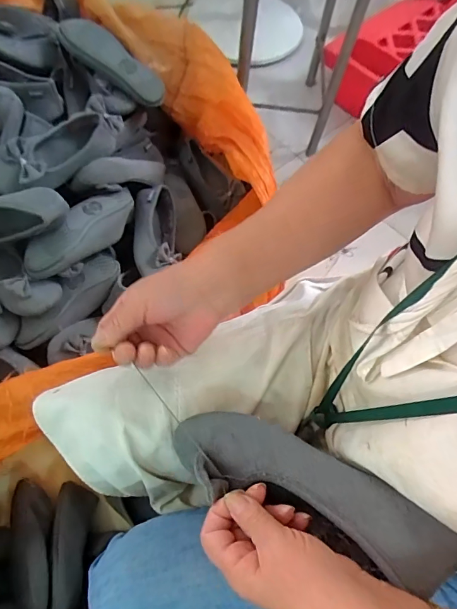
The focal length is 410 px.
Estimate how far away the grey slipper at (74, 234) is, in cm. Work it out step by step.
Opposite edges: (23, 263), (133, 204)
True size across the view ~ 23.0 cm
Apparent size = sqrt((133 - 23)**2 + (263 - 204)**2) = 125 px
Depth = focal length * true size / apparent size = 410 * 23.0 / 125 = 75.4 cm
